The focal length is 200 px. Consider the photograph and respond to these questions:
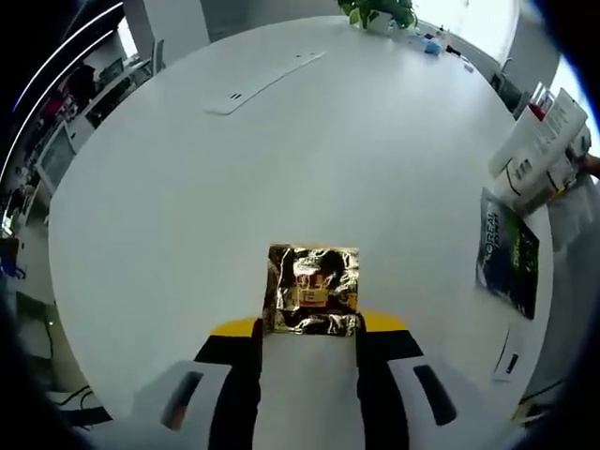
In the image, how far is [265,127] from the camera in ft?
0.655

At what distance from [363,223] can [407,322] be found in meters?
0.085

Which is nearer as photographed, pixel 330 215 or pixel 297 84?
pixel 330 215

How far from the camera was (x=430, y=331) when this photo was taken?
0.112 meters

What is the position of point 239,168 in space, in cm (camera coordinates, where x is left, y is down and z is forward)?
(6.1, -5.3, 17.6)

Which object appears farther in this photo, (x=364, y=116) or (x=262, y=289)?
(x=364, y=116)

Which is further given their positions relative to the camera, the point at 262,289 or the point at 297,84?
the point at 297,84

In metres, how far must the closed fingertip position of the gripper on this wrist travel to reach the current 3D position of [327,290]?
0.021

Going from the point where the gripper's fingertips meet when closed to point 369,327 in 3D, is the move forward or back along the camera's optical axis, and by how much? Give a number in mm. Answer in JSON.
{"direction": "back", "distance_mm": 41}

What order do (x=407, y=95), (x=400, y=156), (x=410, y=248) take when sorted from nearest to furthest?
(x=410, y=248) < (x=400, y=156) < (x=407, y=95)

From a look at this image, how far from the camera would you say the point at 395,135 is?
19.2cm

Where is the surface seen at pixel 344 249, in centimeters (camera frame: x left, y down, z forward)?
(-3.0, 1.9, 14.1)

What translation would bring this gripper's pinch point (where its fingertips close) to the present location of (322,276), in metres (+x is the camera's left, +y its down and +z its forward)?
(-0.014, -0.018, -0.003)

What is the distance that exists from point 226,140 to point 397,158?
0.604 ft

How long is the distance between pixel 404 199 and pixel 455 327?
0.122 metres

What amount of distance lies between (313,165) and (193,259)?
13.2 centimetres

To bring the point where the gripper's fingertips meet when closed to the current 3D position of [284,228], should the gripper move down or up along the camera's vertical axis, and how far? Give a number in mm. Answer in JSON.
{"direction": "up", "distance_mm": 47}

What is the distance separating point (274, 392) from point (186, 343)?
0.076 meters

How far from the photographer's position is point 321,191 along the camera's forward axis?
0.162 m

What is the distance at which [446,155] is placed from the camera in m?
0.183

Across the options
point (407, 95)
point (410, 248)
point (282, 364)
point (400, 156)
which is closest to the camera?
point (282, 364)

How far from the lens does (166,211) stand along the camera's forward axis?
16.0cm

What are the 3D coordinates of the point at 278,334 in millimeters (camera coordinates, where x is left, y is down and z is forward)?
(17, 73, 116)

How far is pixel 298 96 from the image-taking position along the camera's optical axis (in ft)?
0.744

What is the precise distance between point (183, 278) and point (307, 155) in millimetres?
156

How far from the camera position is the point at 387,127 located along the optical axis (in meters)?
0.198

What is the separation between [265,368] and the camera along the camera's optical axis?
0.353 ft
